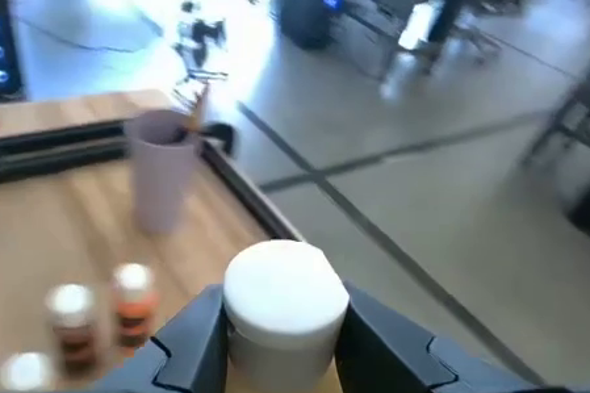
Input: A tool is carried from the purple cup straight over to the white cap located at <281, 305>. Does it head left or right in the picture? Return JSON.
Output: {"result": "right"}
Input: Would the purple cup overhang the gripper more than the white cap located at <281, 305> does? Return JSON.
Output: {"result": "yes"}
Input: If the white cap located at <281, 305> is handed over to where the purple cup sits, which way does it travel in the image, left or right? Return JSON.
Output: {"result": "left"}
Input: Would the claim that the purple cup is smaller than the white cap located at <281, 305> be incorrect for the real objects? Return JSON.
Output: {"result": "yes"}
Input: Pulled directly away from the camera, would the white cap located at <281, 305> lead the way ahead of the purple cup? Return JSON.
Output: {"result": "no"}
